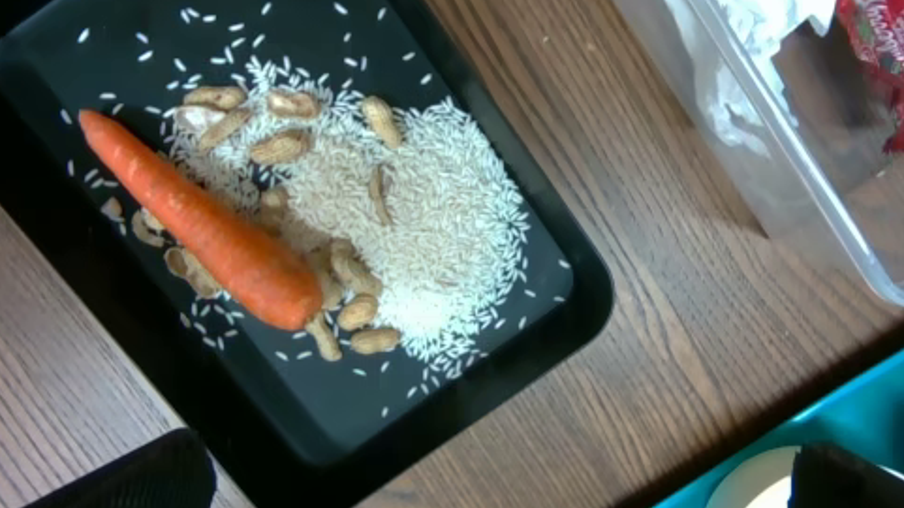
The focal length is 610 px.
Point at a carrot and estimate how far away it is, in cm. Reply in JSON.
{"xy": [265, 277], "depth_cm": 26.2}
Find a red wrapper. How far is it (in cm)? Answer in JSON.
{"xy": [888, 8], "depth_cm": 25.3}
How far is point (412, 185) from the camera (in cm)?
28.9
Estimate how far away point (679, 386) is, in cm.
31.8
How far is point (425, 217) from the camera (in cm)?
29.1
